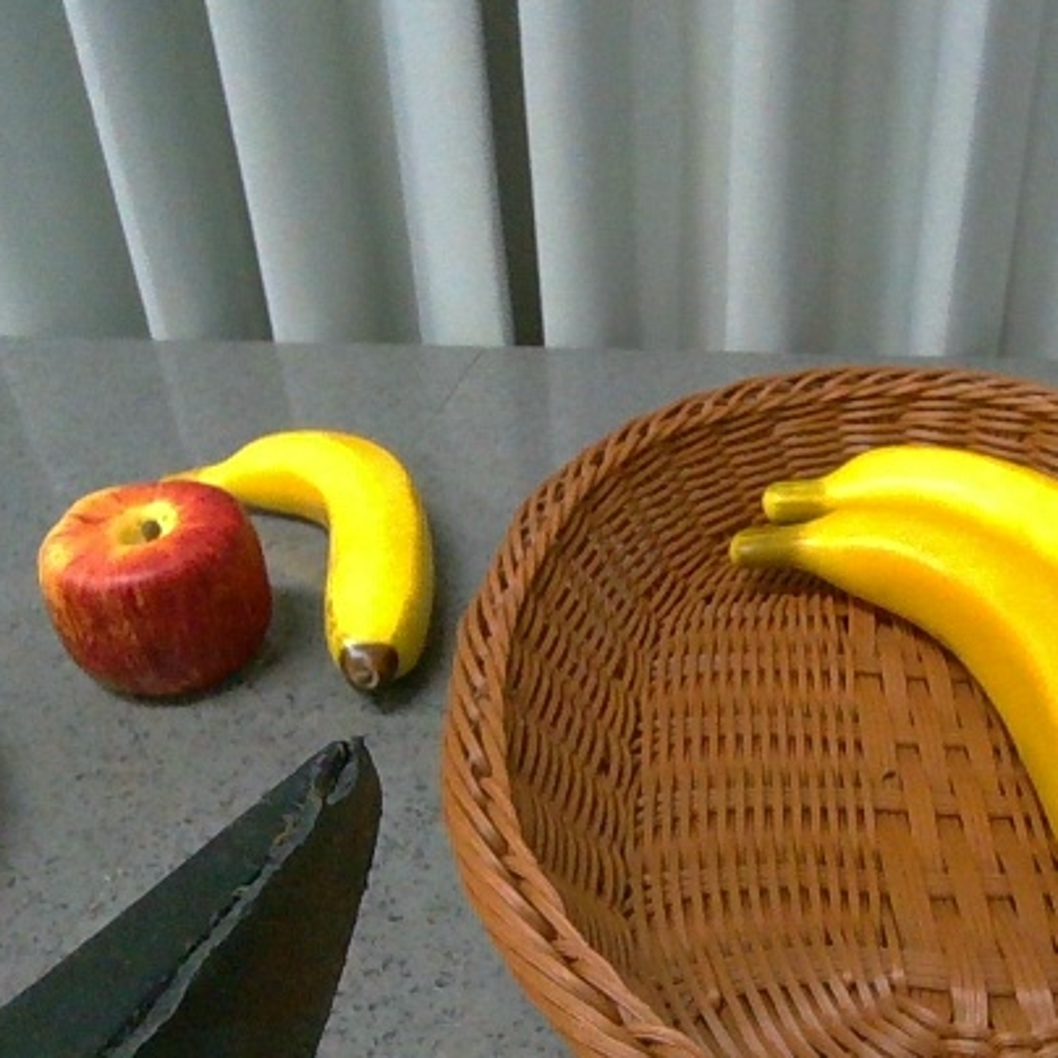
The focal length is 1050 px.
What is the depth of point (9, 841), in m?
0.300
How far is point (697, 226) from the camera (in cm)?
64.1
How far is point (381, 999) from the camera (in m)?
0.255
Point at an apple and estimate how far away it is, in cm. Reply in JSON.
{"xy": [153, 572], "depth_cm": 33.2}
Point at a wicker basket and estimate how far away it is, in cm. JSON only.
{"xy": [752, 847], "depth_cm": 28.5}
